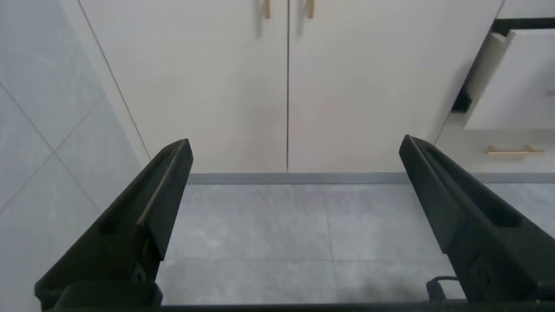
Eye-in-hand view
Taking the ajar drawer seen at 520,87 as the reference, pixel 356,274 is farther away by 15.5 centimetres.
Pixel 525,103 has a depth from the camera of 63.9 centimetres.
The camera is separated from pixel 316,105 by 69.2 centimetres.
The depth at pixel 27,289 is 44.8 centimetres.
Along the camera's viewing axis, pixel 287,133 is 75.8 centimetres out.
